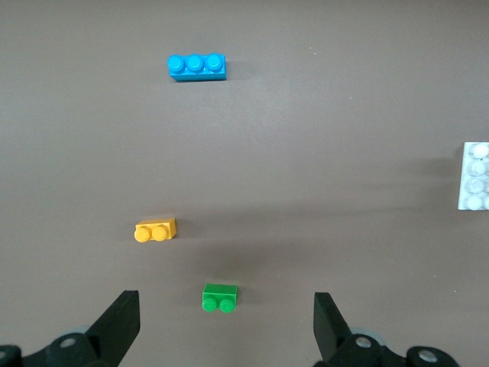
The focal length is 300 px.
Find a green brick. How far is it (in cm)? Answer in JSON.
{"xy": [220, 297], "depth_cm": 55.3}
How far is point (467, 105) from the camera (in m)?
0.535
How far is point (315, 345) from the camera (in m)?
0.603
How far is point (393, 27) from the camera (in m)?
0.519
